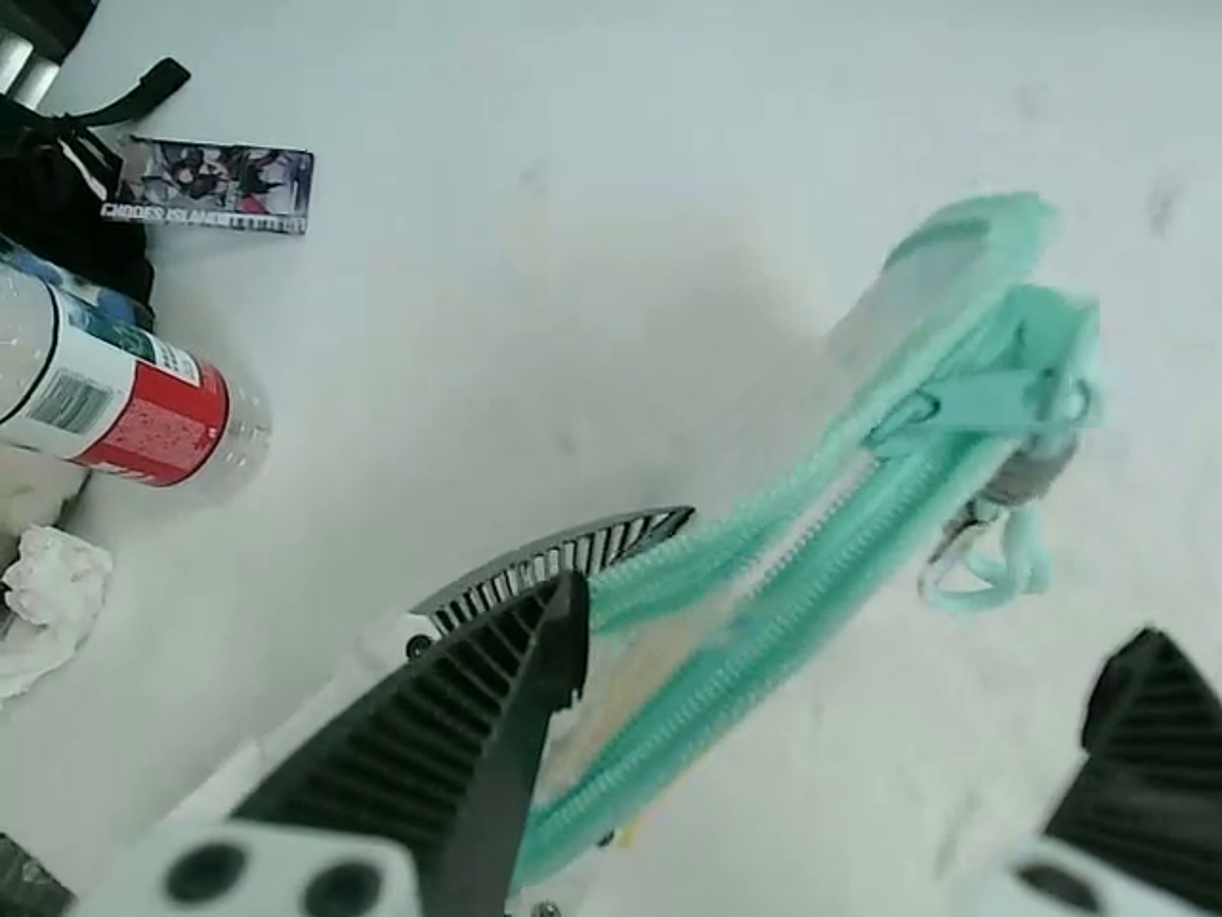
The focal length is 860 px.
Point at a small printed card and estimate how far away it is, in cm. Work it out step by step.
Position in the image: (212, 184)
Opposite edges: (120, 178), (310, 194)
Size in the image = √((310 - 120)² + (194 - 178)²) = 191 px
Physical size ≈ 9.3 cm
Distance from the camera = focal length · physical size / size in the image = 860 · 9.3 / 191 = 41.9 cm
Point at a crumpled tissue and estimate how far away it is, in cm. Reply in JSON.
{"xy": [48, 585], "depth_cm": 40.8}
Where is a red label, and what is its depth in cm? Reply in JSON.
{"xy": [165, 423], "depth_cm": 35.8}
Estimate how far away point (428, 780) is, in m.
0.09
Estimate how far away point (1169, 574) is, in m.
0.30
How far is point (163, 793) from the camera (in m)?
0.39
